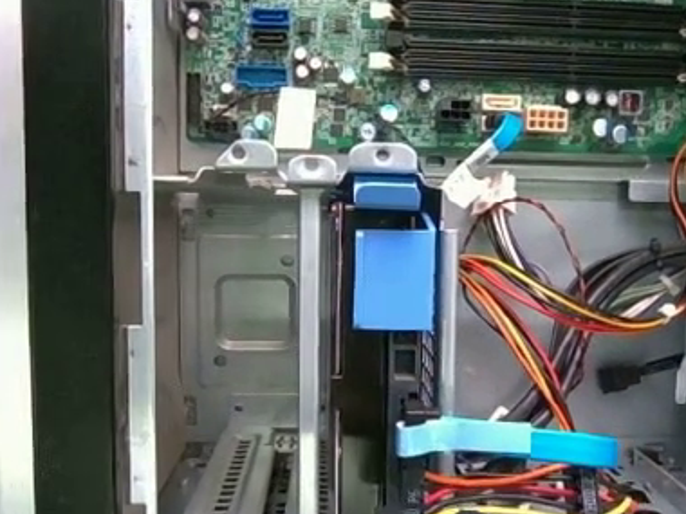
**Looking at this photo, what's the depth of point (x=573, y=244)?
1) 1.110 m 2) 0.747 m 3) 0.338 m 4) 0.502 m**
3)

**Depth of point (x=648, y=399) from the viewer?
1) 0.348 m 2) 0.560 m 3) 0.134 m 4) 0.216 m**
1)

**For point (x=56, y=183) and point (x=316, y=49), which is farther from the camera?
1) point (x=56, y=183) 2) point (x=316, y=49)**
2)

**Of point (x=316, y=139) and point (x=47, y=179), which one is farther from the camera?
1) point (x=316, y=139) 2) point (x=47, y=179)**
1)

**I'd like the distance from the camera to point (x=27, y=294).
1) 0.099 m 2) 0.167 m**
2)

